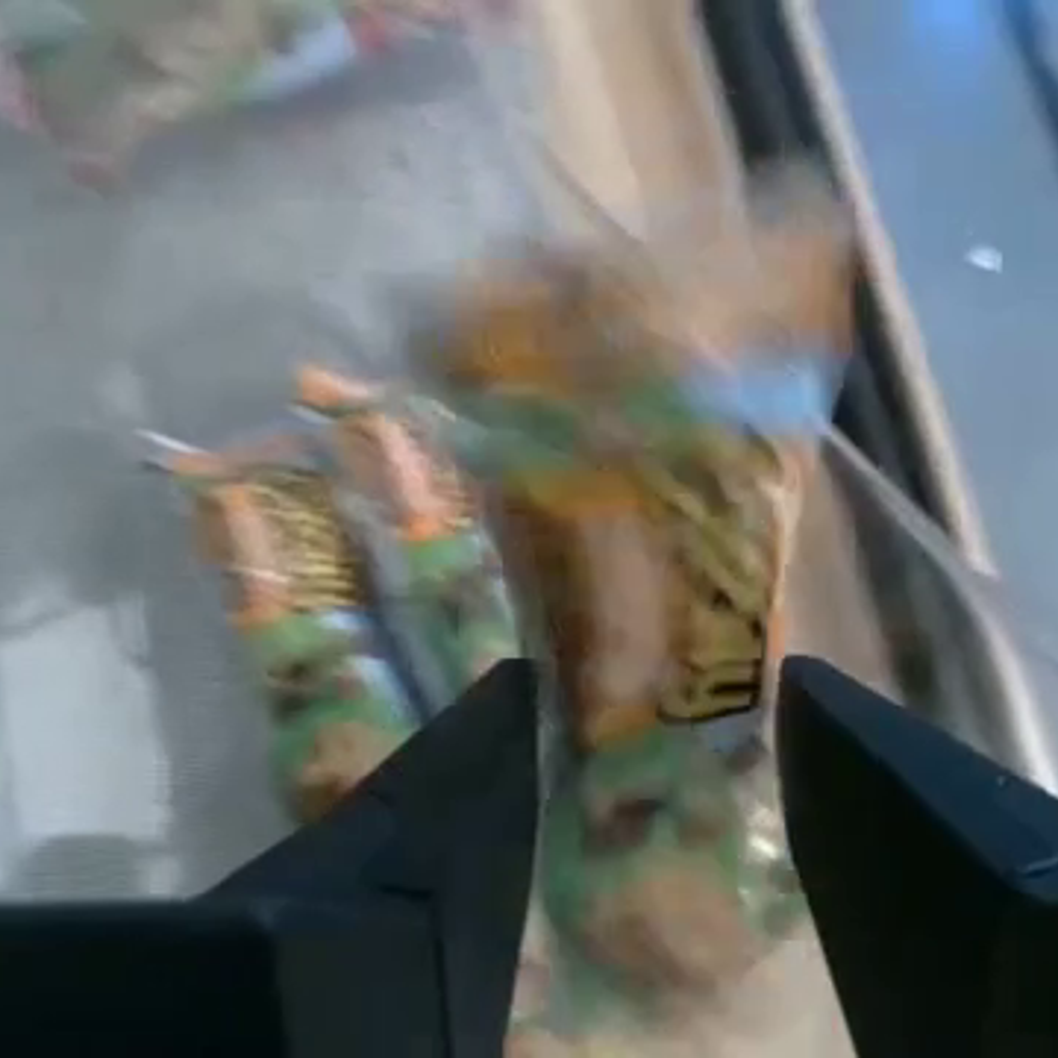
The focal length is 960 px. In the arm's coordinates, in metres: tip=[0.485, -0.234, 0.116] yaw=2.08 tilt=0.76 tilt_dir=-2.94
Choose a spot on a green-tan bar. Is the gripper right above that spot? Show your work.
Green-tan bar: at (656, 662)
Going straight down, the gripper lands at: (608, 721)
Gap right in the picture ≈ 0.006 m
Gap up in the picture ≈ 0.008 m
Picture right, in the arm's axes = (cos(yaw), sin(yaw)) = (cos(2.08), sin(2.08)) = (-0.487, 0.873)
Picture up, in the arm's axes = (-sin(yaw), cos(yaw)) = (-0.873, -0.487)
Move = gap right · picture right + gap up · picture up = 0.006 · (-0.487, 0.873) + 0.008 · (-0.873, -0.487) = (-0.010, 0.001) m
New position = tip + move = (0.485, -0.234) + (-0.010, 0.001) = (0.475, -0.233) m
Length of the move = √((-0.010)² + 0.001²) = 0.010 m
Lined up (within 0.02 m)? 0.010 < 0.02, so yes
